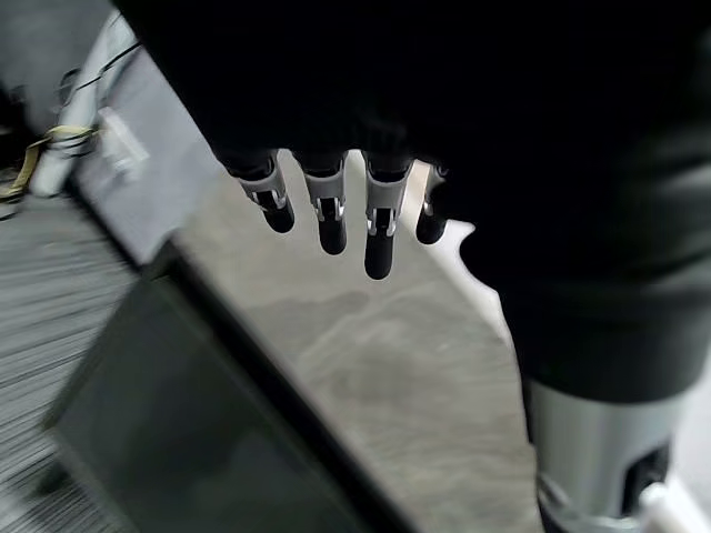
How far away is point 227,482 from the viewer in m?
0.343

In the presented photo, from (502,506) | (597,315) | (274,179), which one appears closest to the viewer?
(597,315)

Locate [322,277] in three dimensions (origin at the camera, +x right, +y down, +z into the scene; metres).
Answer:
(-0.031, -0.008, 0.260)

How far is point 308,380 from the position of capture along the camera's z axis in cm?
28.6

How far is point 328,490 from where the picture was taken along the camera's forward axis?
309 mm

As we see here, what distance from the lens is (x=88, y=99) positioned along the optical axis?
69.4 cm

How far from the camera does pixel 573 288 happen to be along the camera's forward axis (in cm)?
5.6

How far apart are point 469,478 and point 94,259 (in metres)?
0.918

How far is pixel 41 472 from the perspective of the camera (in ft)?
1.774

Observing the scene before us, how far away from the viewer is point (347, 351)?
27.0cm

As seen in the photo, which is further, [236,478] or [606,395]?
[236,478]

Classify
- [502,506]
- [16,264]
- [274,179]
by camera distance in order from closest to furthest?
[274,179]
[502,506]
[16,264]

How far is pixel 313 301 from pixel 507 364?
14.5 cm

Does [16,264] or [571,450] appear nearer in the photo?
[571,450]

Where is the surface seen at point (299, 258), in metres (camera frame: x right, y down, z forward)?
(-0.048, -0.022, 0.261)

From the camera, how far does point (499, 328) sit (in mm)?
233

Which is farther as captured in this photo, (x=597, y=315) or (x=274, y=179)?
(x=274, y=179)

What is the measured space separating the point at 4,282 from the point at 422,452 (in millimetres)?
828

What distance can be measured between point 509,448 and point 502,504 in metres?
0.050

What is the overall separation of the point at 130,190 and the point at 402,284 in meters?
0.813

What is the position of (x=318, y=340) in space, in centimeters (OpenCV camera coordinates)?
(-3.6, 4.2, 27.4)

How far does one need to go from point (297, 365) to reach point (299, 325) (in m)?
0.036

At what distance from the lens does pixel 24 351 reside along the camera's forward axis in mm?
615
